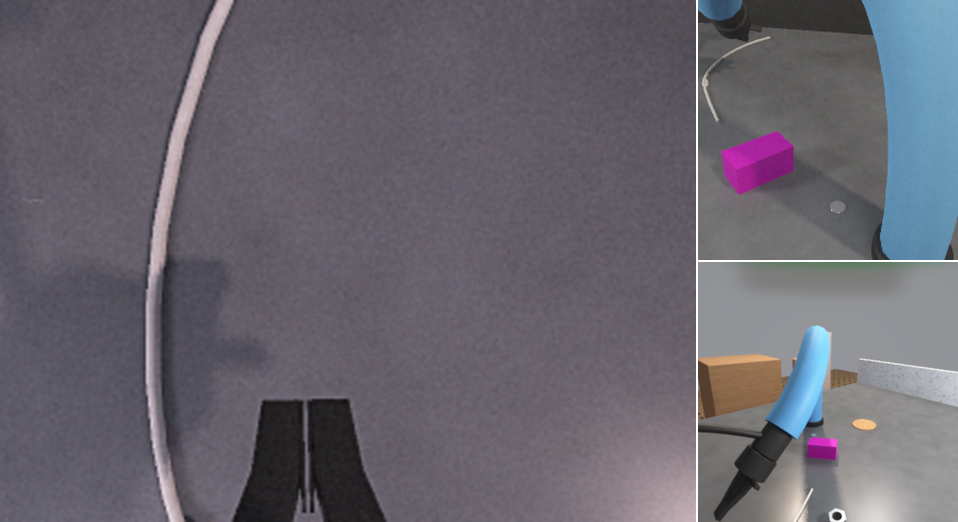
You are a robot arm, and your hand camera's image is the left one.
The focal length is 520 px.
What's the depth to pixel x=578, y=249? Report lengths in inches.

Approximately 7.9 inches.

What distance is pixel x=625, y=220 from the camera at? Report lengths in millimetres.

Approximately 200 millimetres.

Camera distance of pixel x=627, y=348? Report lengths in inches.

Approximately 7.8 inches.

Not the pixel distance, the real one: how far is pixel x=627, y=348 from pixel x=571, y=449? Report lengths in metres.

Approximately 0.041 metres.

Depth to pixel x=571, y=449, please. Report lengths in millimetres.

Approximately 197 millimetres.

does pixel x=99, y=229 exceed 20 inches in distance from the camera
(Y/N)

N.

